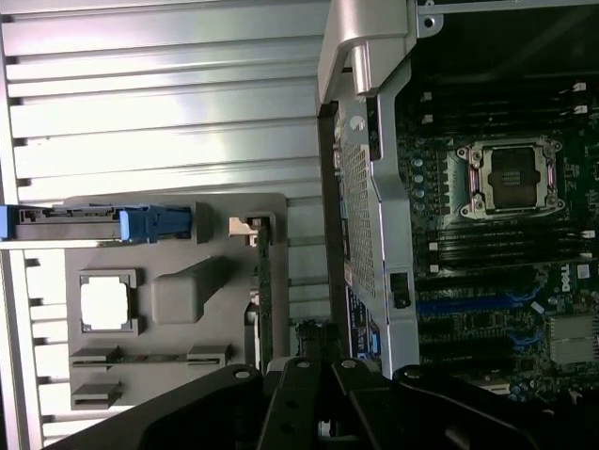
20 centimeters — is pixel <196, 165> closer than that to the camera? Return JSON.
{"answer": false}
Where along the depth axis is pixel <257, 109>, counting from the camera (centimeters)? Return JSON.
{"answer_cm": 36.5}
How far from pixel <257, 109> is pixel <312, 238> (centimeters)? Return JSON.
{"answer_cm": 13.8}
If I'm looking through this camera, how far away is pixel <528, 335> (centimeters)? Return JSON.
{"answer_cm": 35.4}
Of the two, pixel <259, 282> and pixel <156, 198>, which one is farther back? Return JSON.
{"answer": "pixel <156, 198>"}
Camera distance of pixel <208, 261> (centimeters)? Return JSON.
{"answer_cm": 32.3}
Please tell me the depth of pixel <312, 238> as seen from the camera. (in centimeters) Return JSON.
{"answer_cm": 36.8}
